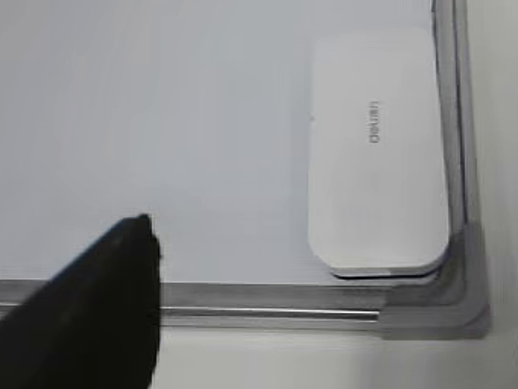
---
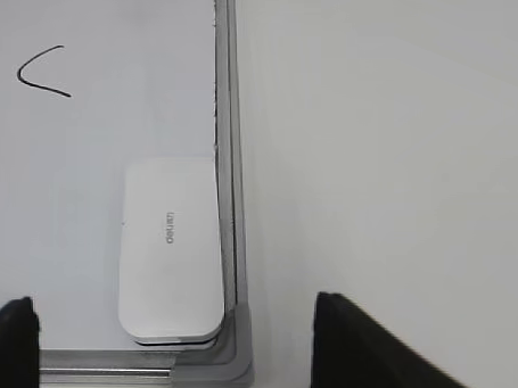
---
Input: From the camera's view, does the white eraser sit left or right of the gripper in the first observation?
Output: Right
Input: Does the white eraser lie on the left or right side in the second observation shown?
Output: Left
